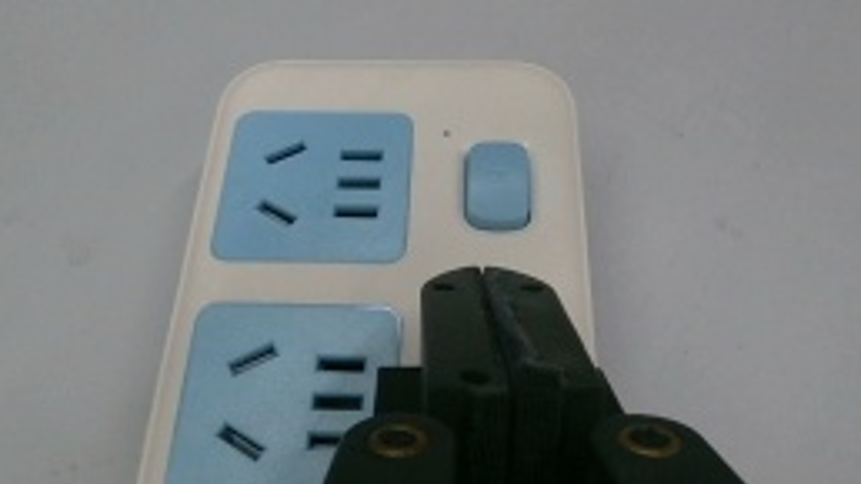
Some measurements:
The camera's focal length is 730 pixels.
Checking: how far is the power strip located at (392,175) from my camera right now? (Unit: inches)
Estimated at 5.3 inches.
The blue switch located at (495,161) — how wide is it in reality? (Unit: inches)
Something like 0.5 inches.
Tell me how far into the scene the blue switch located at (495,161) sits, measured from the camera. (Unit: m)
Approximately 0.134 metres.
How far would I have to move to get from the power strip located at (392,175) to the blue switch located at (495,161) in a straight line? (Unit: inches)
About 0.8 inches apart.
